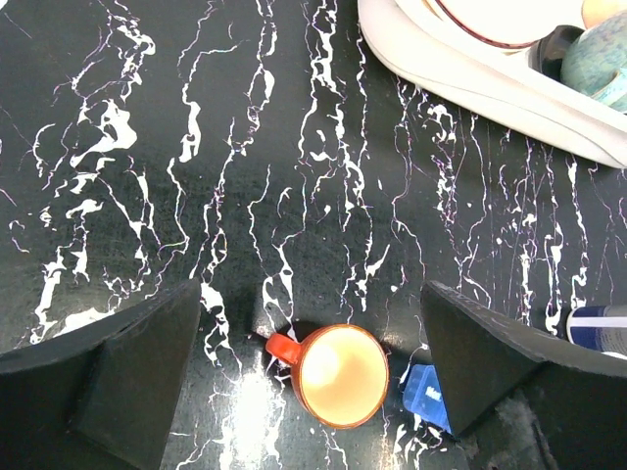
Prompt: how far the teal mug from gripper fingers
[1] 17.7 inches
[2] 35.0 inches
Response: 1

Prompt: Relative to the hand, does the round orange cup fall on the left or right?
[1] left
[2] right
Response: 2

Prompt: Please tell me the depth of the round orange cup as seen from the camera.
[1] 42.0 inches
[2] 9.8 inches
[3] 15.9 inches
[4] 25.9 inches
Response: 2

